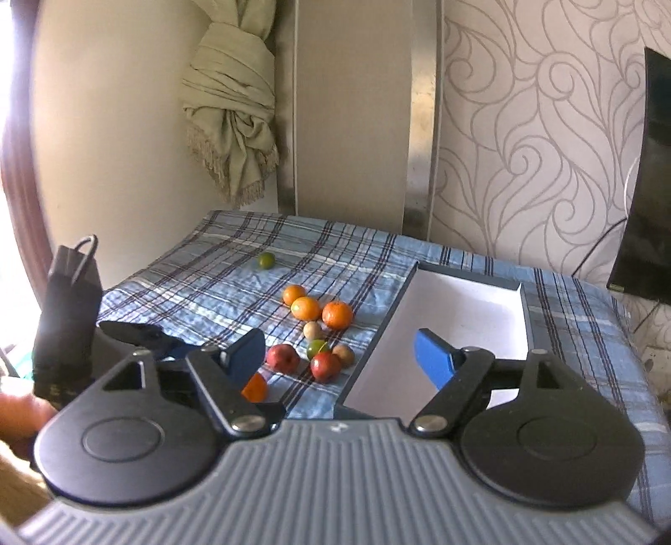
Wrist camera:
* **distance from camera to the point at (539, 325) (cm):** 38.1
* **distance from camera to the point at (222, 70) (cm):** 56.1
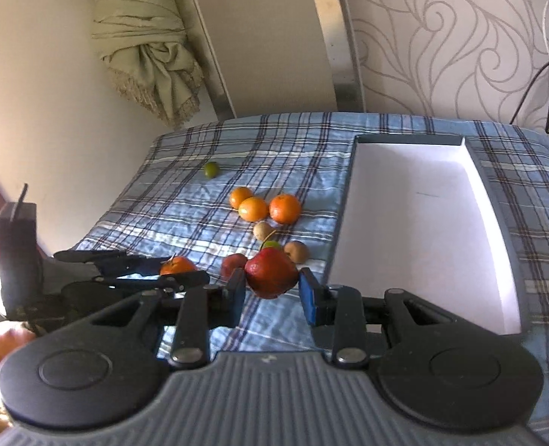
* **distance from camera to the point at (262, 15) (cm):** 48.6
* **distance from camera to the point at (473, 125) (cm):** 38.8
